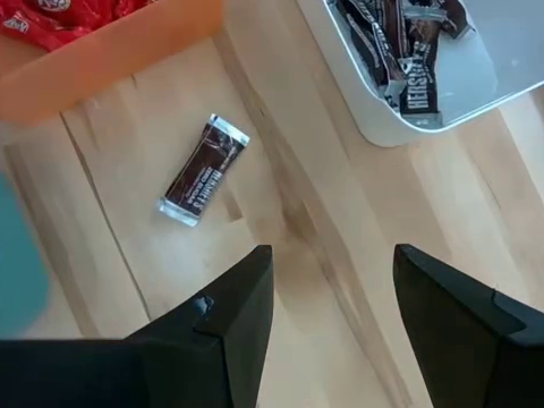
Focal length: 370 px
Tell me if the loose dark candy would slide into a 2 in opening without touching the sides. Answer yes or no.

yes

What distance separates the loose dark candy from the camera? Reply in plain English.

Its depth is about 9.9 in.

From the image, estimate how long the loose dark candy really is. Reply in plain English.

Roughly 3.0 in at its longest.

